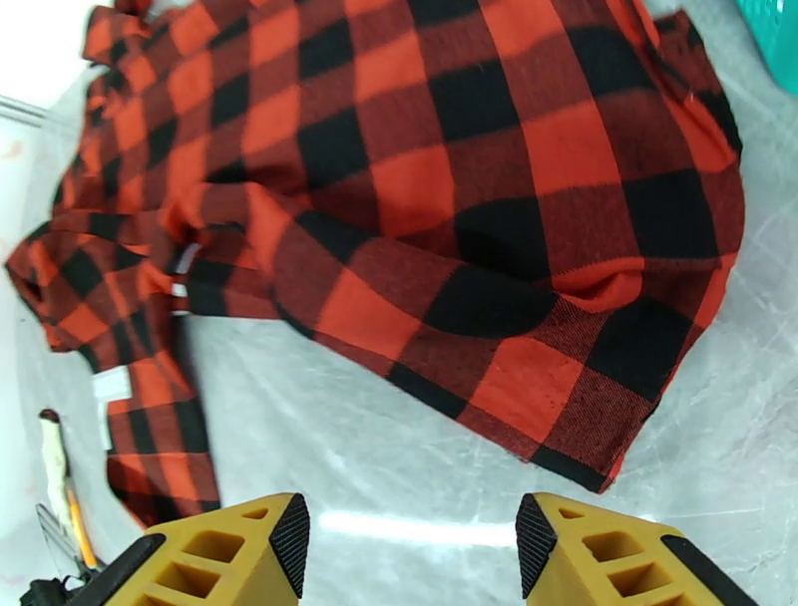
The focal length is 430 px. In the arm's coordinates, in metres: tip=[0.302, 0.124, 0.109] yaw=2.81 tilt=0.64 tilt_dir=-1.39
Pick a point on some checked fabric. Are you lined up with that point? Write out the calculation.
Checked fabric: at (483, 196)
Going straight down, the gripper lands at: (490, 430)
Error right in the image ≈ 0.000 m
Error up in the image ≈ 0.104 m
Image right, in the arm's axes = (cos(yaw), sin(yaw)) = (cos(2.81), sin(2.81)) = (-0.946, 0.326)
Image up, in the arm's axes = (-sin(yaw), cos(yaw)) = (-0.326, -0.946)
Move = error right · image right + error up · image up = 0.000 · (-0.946, 0.326) + 0.104 · (-0.326, -0.946) = (-0.034, -0.098) m
New position = tip + move = (0.302, 0.124) + (-0.034, -0.098) = (0.268, 0.026) m
Distance to move = √((-0.034)² + (-0.098)²) = 0.104 m
Lined up (within 0.02 m)? 0.104 ≥ 0.02, so no
